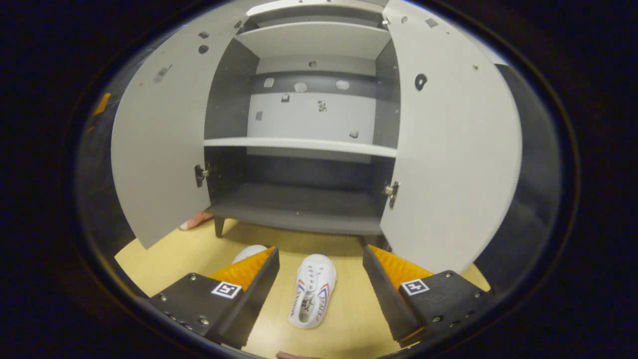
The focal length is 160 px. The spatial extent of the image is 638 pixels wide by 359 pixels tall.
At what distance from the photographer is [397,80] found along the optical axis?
284mm

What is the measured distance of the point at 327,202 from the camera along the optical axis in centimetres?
44.7

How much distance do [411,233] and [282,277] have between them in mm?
291

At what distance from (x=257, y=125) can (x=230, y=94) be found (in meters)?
0.195

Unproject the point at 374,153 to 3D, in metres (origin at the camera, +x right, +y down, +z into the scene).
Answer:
(0.106, -0.067, 0.294)

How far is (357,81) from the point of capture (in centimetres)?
47.6

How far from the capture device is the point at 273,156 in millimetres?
550

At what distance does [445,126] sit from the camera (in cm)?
14.8

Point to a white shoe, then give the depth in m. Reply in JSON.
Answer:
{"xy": [312, 290], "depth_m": 0.234}

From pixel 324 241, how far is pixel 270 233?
171 mm

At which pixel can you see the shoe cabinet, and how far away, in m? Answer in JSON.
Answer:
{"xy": [299, 204], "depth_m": 0.422}

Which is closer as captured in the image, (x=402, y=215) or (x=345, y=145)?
(x=402, y=215)

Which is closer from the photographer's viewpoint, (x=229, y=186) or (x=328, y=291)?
(x=328, y=291)

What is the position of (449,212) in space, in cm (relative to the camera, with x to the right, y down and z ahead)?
(15.6, 3.9, 14.1)

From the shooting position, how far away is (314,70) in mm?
466

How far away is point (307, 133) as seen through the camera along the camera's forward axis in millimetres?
559

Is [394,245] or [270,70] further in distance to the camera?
[270,70]

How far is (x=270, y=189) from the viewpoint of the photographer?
0.515 meters

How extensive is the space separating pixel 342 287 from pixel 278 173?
463 mm
